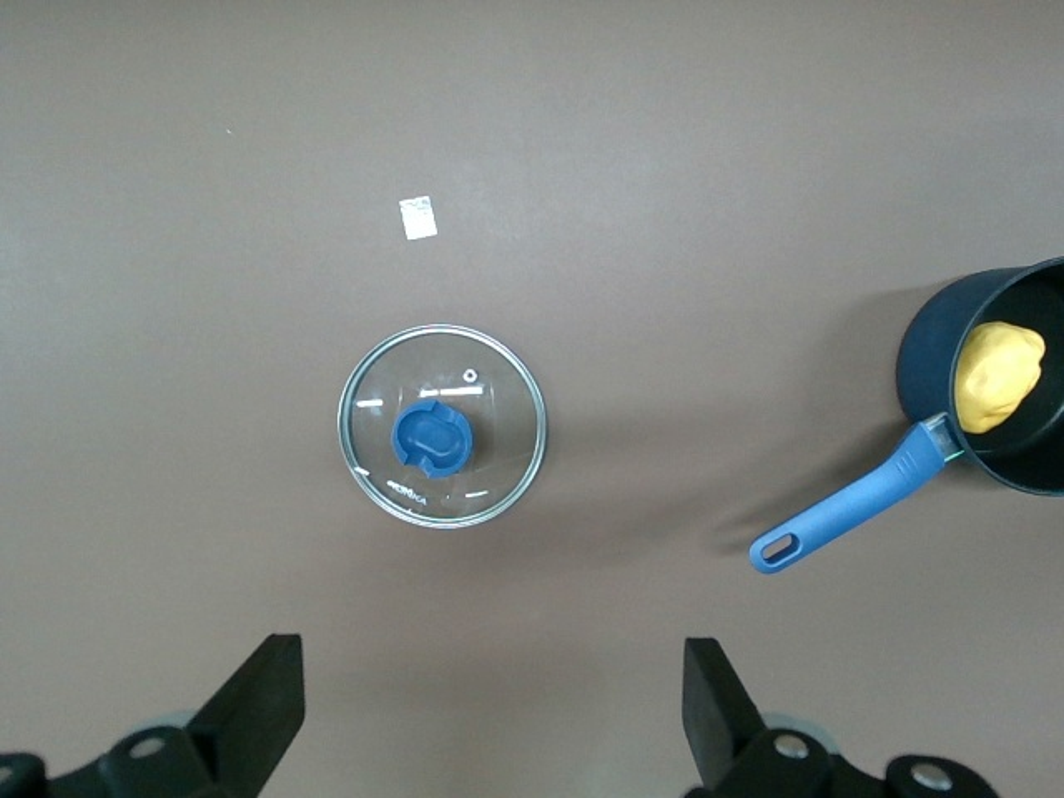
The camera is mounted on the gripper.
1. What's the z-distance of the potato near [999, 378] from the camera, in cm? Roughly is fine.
48 centimeters
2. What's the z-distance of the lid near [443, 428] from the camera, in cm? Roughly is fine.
49 centimeters
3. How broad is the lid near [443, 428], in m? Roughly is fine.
0.17 meters
